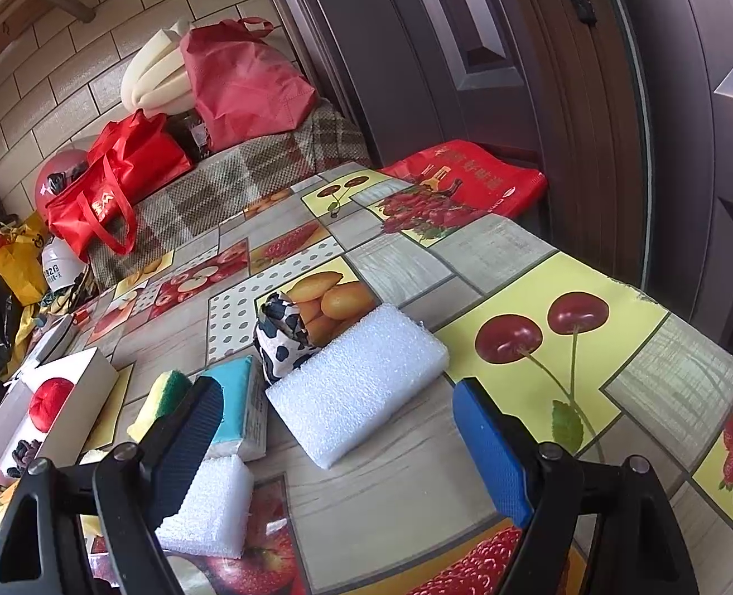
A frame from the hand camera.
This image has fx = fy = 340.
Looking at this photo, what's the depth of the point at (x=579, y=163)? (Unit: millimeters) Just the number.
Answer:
298
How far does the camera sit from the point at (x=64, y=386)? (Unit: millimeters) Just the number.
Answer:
238
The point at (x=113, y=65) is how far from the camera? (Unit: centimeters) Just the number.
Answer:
67.5
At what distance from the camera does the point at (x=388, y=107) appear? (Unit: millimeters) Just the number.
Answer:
697
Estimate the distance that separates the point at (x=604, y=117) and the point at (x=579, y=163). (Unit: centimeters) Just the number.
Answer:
6.9
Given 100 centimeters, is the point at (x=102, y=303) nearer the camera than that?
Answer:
yes
